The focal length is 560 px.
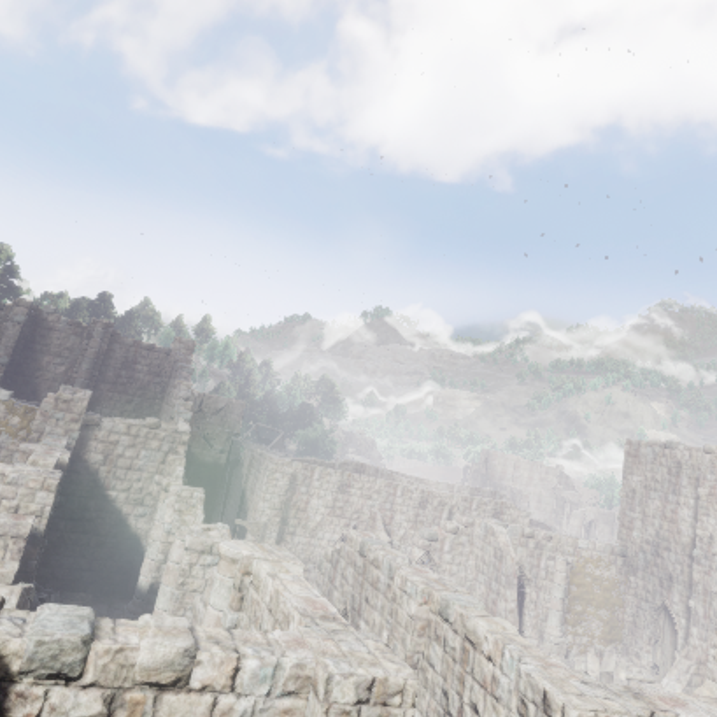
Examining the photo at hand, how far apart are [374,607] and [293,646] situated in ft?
29.3

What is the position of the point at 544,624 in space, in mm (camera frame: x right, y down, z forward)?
(9346, 13412, 30768)

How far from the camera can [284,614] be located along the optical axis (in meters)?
9.32

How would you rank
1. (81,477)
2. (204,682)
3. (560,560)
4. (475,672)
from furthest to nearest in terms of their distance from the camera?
(560,560) > (81,477) > (475,672) > (204,682)

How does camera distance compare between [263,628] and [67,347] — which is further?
[67,347]

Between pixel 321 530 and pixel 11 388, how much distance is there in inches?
751

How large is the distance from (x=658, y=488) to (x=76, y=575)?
29.5m

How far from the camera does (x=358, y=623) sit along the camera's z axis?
16594 millimetres

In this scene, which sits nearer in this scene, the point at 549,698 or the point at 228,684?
the point at 228,684

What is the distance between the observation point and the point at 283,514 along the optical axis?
30355mm

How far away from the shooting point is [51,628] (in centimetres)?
623

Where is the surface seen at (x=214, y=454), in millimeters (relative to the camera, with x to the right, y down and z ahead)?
(-10926, 7057, 42495)

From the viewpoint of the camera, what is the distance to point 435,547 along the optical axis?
29200 millimetres

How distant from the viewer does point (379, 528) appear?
28.0m

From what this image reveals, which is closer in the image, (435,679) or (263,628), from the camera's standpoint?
(263,628)

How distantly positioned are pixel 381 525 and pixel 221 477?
18.3 m

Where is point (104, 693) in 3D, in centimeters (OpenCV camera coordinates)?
(-278, 359, 635)

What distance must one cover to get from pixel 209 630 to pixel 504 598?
73.7 ft

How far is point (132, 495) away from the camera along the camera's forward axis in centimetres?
2496

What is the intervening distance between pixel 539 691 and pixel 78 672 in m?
6.53

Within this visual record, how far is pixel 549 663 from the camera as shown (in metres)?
10.1

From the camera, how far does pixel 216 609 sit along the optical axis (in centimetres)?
1150

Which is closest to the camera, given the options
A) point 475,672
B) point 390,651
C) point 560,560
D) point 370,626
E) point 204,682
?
point 204,682
